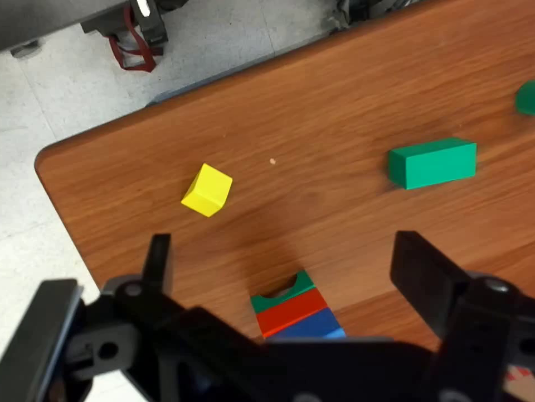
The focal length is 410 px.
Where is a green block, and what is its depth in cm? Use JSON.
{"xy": [434, 162], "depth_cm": 34.7}
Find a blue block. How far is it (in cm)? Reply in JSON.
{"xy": [318, 325], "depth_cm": 33.4}
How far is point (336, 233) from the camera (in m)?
0.394
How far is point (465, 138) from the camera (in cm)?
37.4
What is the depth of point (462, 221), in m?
0.402
